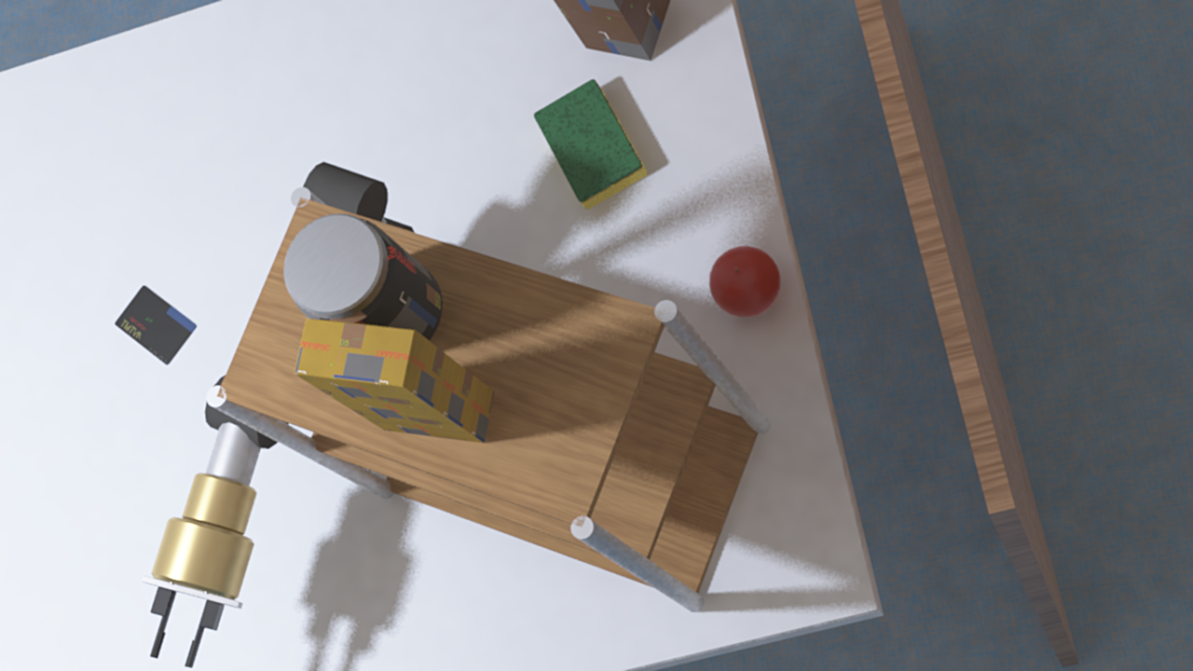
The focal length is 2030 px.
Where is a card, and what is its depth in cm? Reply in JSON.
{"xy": [156, 324], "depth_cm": 218.6}
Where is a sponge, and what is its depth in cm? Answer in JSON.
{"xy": [590, 144], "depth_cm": 207.2}
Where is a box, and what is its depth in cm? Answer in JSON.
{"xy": [394, 379], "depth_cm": 145.8}
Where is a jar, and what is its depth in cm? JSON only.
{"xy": [360, 277], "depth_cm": 154.5}
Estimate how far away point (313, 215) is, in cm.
172.3
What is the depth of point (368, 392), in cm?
150.2
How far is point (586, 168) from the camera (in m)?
2.066
